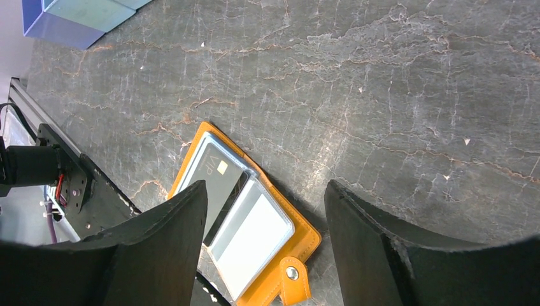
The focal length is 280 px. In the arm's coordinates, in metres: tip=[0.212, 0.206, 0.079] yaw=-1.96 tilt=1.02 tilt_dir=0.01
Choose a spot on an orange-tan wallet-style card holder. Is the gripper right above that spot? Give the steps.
Orange-tan wallet-style card holder: pixel (272, 284)
Spot straight below the gripper: (318, 176)
Offset right in the picture ≈ -0.030 m
Offset up in the picture ≈ -0.083 m
Picture right, in the arm's axes = (cos(yaw), sin(yaw)) = (cos(-1.96), sin(-1.96)) = (-0.379, -0.925)
Picture up, in the arm's axes = (-sin(yaw), cos(yaw)) = (0.925, -0.379)
Move = offset right · picture right + offset up · picture up = -0.030 · (-0.379, -0.925) + (-0.083) · (0.925, -0.379) = (-0.065, 0.059) m
Goal = tip + move = (0.212, 0.206) + (-0.065, 0.059) = (0.147, 0.265) m
Distance to move = √((-0.065)² + 0.059²) = 0.088 m
Lined up (within 0.02 m)? 0.088 ≥ 0.02, so no
